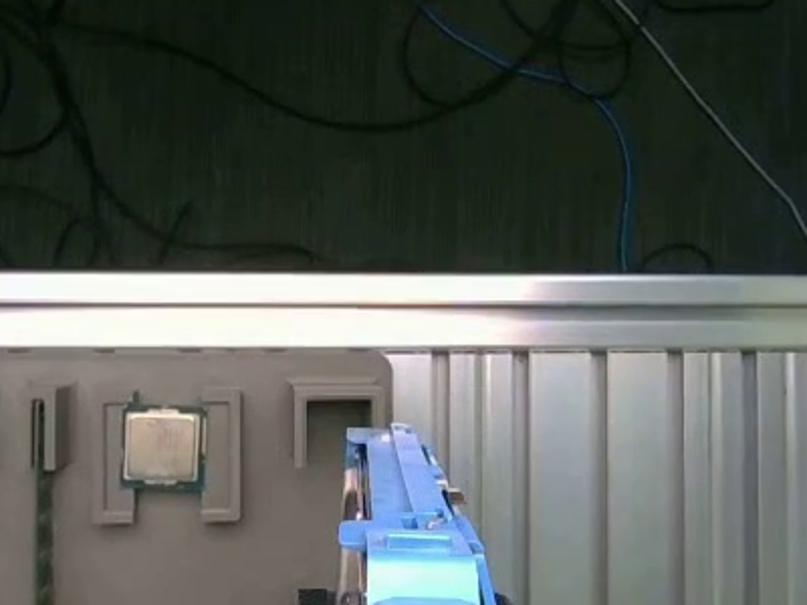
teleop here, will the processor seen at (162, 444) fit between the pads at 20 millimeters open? No.
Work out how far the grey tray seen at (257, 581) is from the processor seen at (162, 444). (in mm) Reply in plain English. A straight line from the grey tray seen at (257, 581) to the processor seen at (162, 444) would be 78 millimeters long.
